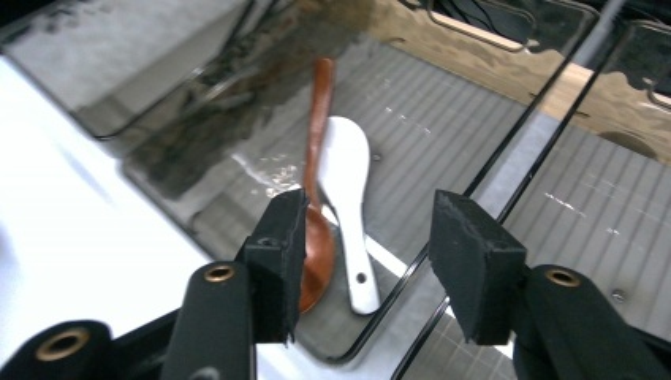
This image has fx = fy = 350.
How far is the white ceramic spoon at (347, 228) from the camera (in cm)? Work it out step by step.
Actual size ~ 13.1 cm
Opposite edges: (341, 117), (353, 309)
Apparent size = sqrt((353 - 341)**2 + (309 - 117)**2) = 192 px
Distance = focal length * actual size / apparent size = 350 * 13.1 / 192 = 23.9 cm
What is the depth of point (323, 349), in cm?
19.4
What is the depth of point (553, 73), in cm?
25.8
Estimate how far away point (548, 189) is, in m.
0.23
